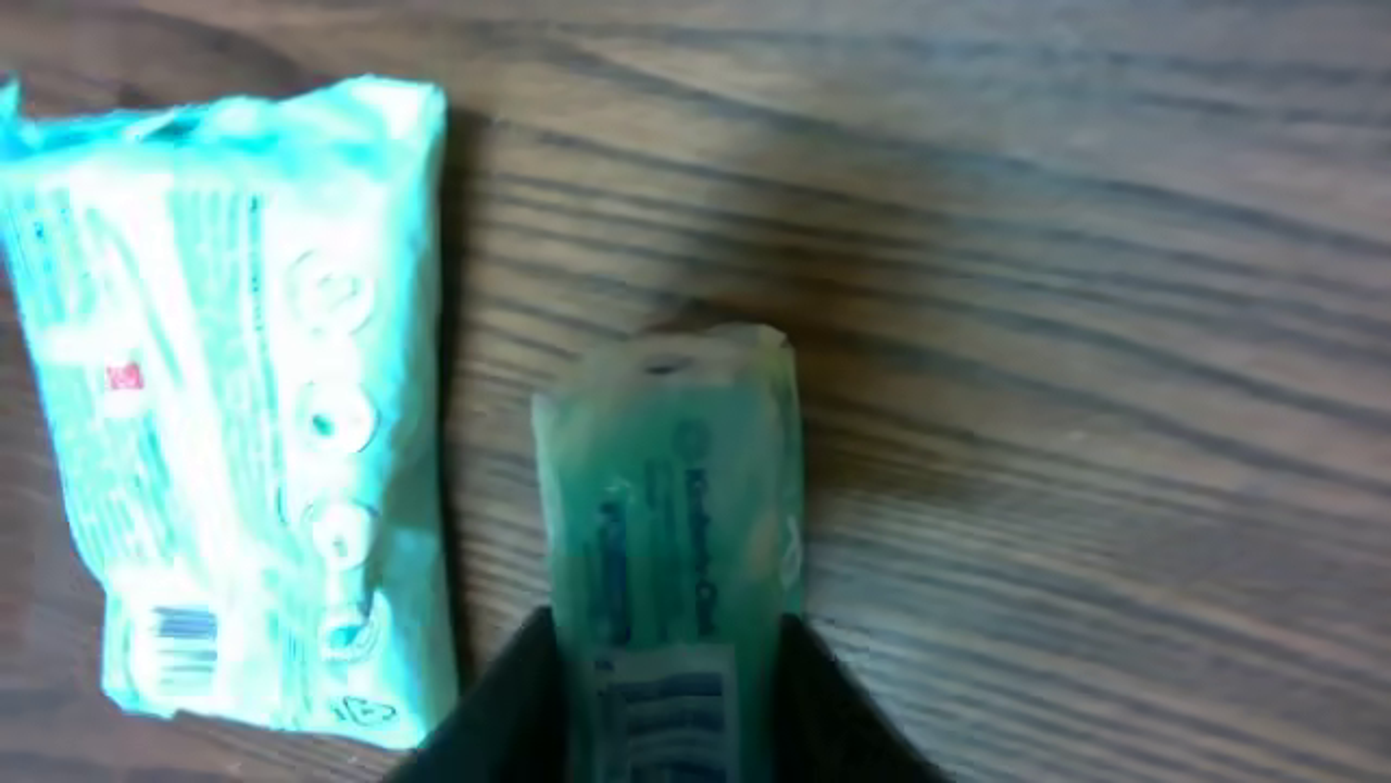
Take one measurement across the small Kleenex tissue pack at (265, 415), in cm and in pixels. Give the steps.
Actual size ≈ 6.8 cm
Endpoints: (48, 419), (432, 412)
Size in pixels = √((432 − 48)² + (419 − 412)²) = 384 px
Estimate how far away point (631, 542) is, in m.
0.071
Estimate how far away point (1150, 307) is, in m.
0.104
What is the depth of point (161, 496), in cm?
12.4
